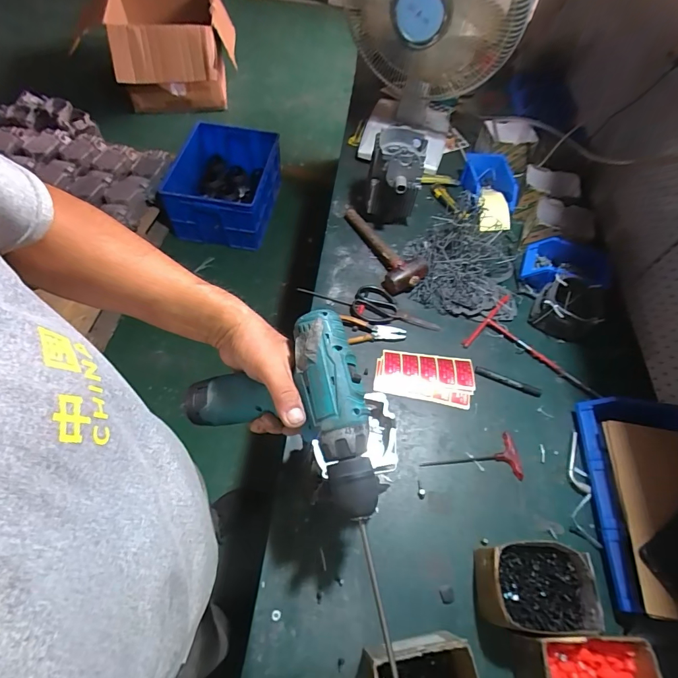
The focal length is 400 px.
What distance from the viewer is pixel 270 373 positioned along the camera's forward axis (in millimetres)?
361

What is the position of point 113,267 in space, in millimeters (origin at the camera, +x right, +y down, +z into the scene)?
(-207, -66, 363)

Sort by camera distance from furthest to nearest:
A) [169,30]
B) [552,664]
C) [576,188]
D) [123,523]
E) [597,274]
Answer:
[169,30] → [576,188] → [597,274] → [552,664] → [123,523]

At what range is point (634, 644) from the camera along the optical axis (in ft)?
1.746

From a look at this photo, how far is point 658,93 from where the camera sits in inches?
34.73

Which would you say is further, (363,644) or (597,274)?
(597,274)

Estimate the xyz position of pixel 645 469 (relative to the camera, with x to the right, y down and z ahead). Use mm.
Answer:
(518, 220, 669)

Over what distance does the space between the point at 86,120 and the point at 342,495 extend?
8.204ft

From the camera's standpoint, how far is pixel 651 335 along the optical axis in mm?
862

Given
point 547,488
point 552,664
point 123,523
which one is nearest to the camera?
point 123,523

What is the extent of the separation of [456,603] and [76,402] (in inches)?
25.24

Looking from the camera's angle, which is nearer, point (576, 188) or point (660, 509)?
point (660, 509)

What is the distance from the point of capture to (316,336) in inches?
14.28

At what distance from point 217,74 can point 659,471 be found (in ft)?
8.974

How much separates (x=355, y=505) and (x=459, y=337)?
628mm

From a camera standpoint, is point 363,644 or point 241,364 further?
point 363,644

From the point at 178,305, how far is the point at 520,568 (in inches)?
24.23

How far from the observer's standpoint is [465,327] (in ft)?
2.948

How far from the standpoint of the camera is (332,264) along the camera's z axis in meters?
0.973

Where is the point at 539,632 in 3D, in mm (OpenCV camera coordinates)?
(279, 408, 550)

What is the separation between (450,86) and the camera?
1.091 metres

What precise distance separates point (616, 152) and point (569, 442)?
2.497 ft

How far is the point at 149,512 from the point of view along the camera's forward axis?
0.274m
